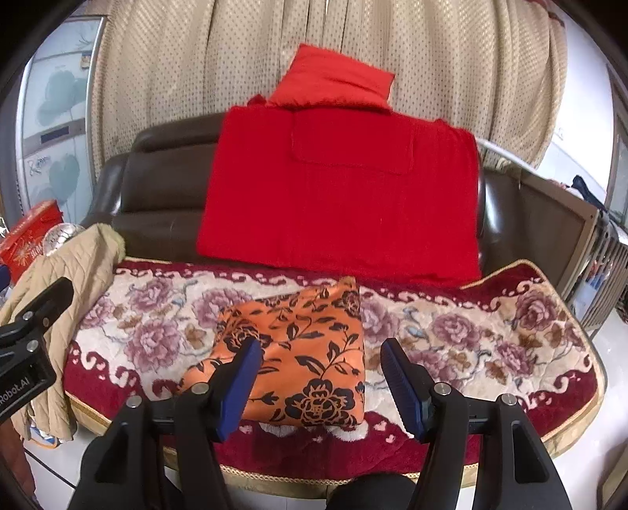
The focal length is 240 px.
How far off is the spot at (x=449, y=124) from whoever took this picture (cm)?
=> 73.5 cm.
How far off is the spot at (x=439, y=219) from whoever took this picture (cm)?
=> 62.1 cm.
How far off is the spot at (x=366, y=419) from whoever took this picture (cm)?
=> 28.6 cm.
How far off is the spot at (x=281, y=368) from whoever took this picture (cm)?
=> 29.5 cm.
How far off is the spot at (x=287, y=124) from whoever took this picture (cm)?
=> 61.6 cm.
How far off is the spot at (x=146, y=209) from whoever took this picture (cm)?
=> 66.2 cm.
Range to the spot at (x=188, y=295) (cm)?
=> 48.1 cm.
